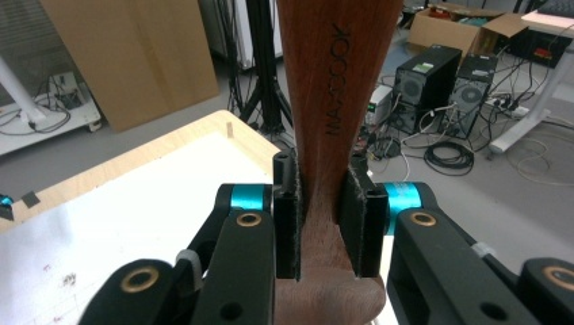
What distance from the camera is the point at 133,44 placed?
1.644m

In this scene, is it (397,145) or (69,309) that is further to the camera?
(397,145)

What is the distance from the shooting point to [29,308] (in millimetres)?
395

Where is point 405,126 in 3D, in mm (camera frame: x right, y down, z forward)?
(651, -194, 1611)

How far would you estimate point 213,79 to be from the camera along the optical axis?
202.0cm

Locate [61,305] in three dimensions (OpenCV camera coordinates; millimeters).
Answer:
(-303, 193, 394)

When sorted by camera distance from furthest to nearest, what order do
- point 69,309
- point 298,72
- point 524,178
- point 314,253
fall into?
1. point 524,178
2. point 69,309
3. point 314,253
4. point 298,72

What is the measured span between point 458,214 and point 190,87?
1705 mm

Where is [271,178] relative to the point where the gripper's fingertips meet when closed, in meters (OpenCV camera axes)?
(-0.037, 0.023, 0.432)

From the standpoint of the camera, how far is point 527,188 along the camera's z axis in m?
1.264

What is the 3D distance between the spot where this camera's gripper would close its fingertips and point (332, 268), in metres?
0.038

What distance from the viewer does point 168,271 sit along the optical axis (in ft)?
0.183

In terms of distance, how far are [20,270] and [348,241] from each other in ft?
1.851

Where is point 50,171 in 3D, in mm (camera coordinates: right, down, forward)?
(-1290, 51, 1596)

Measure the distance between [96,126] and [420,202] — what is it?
217.2 centimetres

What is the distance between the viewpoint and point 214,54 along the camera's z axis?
237.6 centimetres

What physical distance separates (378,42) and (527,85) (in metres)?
2.402

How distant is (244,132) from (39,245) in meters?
0.423

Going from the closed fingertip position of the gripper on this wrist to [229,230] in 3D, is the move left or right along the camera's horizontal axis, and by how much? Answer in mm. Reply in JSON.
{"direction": "left", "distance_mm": 21}

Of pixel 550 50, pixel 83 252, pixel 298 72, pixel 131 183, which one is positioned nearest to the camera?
pixel 298 72

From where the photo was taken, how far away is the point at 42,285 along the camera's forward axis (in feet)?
1.374

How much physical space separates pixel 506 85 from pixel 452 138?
724 millimetres

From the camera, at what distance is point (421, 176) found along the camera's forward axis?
4.497ft

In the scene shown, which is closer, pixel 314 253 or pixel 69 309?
pixel 314 253

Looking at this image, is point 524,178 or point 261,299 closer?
point 261,299

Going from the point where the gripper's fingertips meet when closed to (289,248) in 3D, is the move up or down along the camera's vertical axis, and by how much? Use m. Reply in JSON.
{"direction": "down", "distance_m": 0.017}

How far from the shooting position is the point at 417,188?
8.5cm
